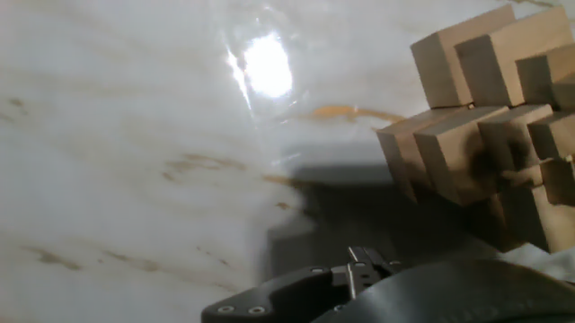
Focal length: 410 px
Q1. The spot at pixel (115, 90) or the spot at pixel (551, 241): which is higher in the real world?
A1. spot at pixel (551, 241)

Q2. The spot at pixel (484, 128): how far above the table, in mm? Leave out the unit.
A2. 117

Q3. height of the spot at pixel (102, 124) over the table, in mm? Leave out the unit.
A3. 0

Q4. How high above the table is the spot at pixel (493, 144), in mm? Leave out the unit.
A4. 122

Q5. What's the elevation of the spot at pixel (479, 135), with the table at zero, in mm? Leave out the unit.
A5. 111

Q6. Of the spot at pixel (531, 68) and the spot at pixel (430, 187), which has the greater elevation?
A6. spot at pixel (531, 68)

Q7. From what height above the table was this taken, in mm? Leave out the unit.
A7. 365

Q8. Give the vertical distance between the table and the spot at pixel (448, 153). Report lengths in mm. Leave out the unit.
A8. 110

